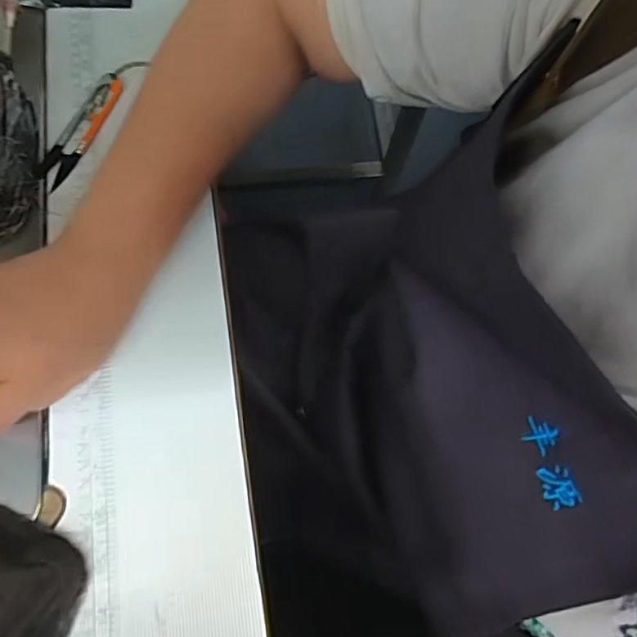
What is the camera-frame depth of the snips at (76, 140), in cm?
42.7
